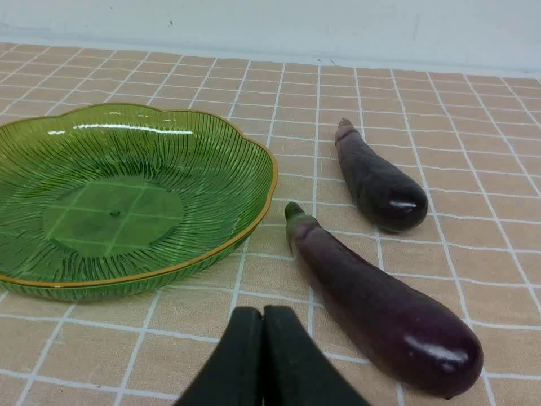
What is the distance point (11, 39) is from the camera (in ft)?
2.397

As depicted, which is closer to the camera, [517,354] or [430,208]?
[517,354]

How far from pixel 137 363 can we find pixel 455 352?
0.169 m

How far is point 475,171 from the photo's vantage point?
0.491 m

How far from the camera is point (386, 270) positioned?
367 mm

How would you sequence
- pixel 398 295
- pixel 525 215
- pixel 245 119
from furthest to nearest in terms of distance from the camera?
pixel 245 119
pixel 525 215
pixel 398 295

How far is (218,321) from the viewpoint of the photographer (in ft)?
1.035

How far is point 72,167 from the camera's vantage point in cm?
43.5

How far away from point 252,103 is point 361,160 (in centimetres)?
21.3

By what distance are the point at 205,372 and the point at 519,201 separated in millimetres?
431

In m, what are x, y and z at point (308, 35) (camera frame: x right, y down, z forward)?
(0.052, -0.229, 0.709)

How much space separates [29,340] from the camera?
0.964 ft

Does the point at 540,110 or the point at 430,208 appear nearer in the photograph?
the point at 430,208

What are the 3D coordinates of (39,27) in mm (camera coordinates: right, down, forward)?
(-334, -253, 732)

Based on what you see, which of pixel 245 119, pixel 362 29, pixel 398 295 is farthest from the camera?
pixel 362 29

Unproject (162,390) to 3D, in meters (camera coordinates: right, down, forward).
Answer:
(-0.058, 0.101, 0.272)

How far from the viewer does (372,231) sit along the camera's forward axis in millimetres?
404

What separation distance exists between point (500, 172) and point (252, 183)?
24.6cm

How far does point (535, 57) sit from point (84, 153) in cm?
59.2

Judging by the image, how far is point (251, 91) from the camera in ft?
2.067

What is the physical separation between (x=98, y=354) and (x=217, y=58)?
0.517m

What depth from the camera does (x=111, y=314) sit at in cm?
31.4

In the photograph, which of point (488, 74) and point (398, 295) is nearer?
point (398, 295)
